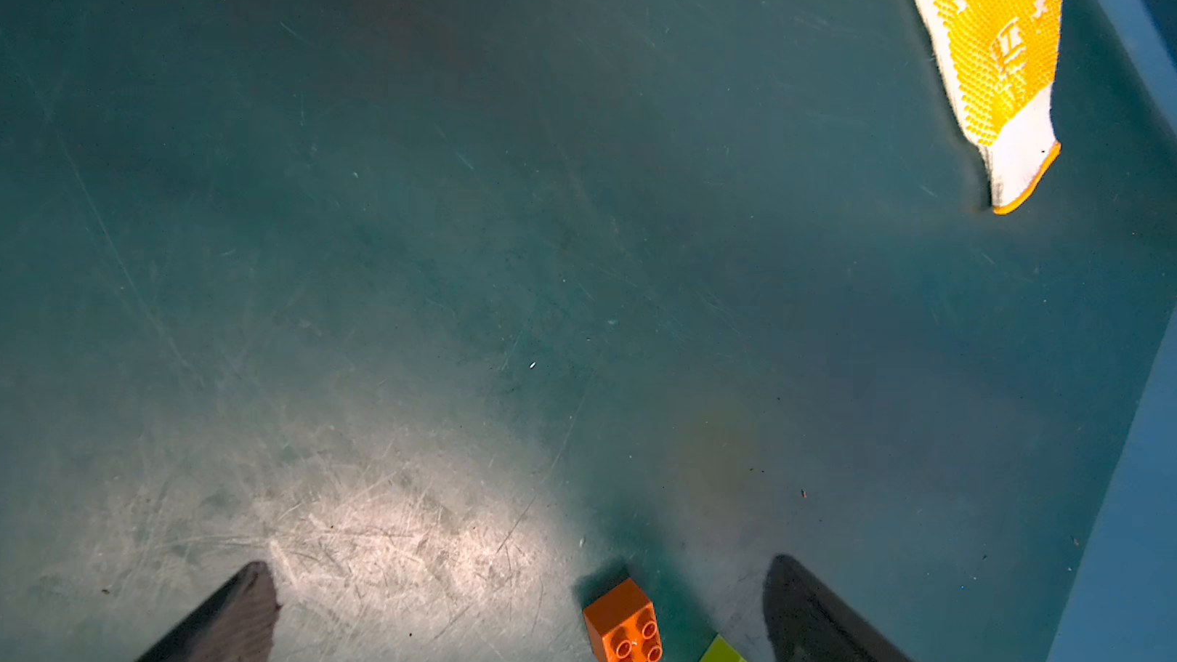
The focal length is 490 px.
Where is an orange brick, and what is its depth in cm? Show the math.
Pixel: (622, 624)
Opposite edges: (594, 652), (655, 615)
Apparent span = sqrt((655 - 594)**2 + (652 - 615)**2) = 71 px
Physical span ~ 3.5 cm
Distance from the camera = focal length * physical span / apparent span = 490 * 3.5 / 71 = 24.2 cm
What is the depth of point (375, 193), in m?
0.184
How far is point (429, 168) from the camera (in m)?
0.191
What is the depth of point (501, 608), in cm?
23.5
